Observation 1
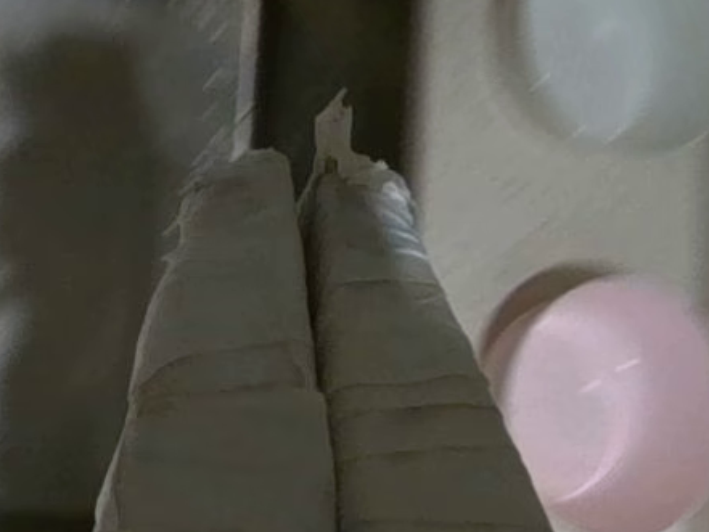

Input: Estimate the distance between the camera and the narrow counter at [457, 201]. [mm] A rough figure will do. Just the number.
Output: 494
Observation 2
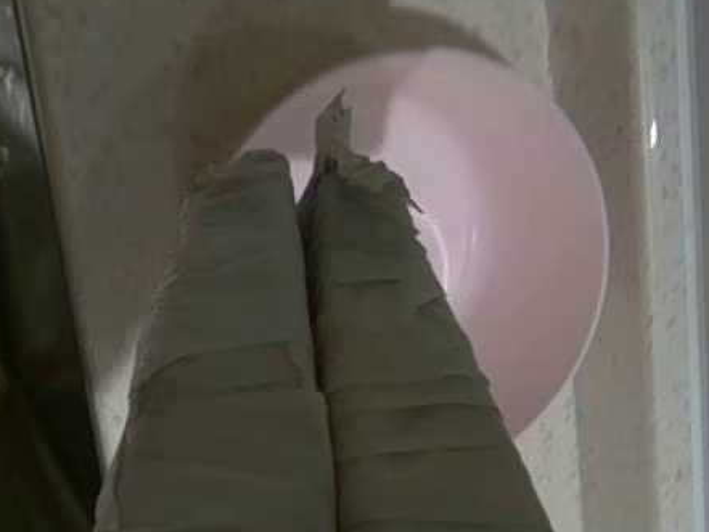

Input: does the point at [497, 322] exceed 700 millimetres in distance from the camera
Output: no
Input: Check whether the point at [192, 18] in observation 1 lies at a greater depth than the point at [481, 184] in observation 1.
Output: yes
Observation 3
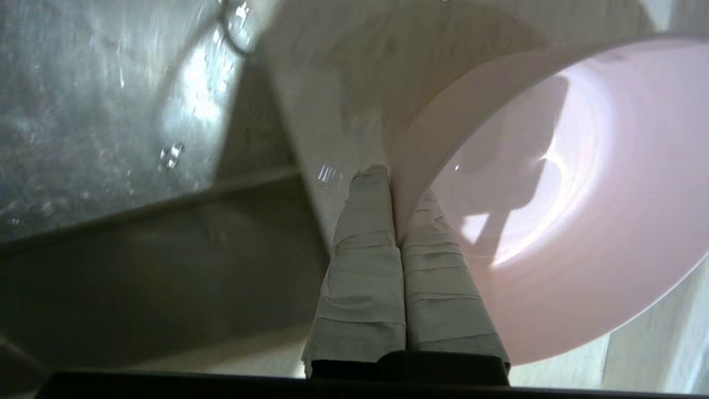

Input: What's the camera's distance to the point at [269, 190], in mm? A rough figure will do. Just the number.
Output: 366
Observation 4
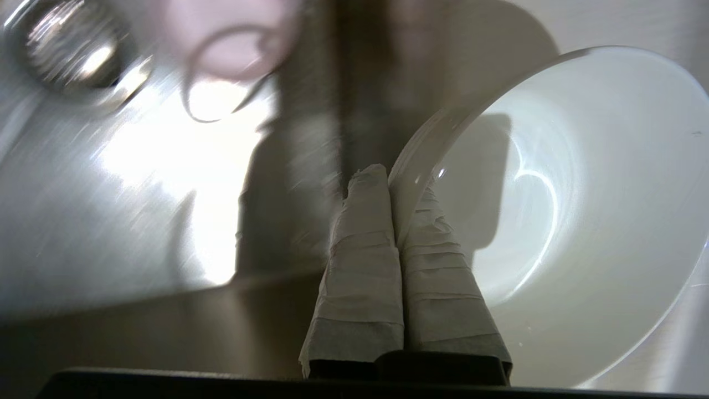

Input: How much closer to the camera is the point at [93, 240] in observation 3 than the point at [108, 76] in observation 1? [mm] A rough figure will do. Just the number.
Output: 280
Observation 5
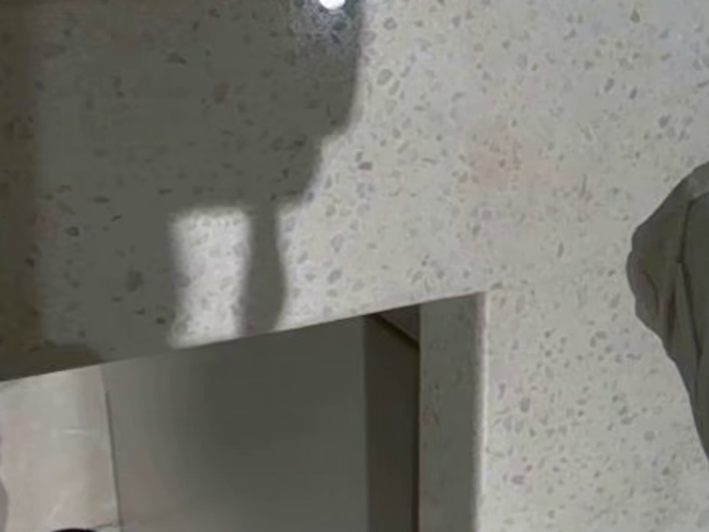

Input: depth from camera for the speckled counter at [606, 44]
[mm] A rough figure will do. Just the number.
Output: 316
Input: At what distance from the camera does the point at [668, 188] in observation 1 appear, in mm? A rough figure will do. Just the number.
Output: 537
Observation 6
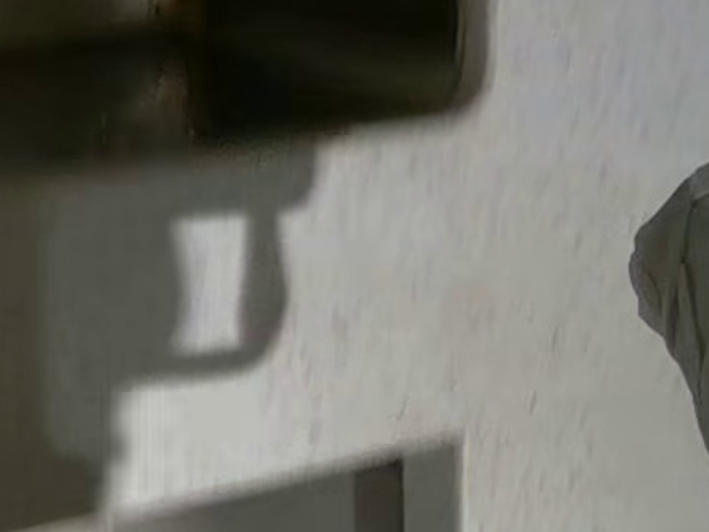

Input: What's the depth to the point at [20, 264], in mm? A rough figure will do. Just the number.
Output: 264
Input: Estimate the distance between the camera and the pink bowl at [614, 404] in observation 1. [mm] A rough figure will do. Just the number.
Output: 516
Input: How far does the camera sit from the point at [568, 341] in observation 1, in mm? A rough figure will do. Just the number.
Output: 508
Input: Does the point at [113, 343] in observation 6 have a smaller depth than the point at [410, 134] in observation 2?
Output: yes
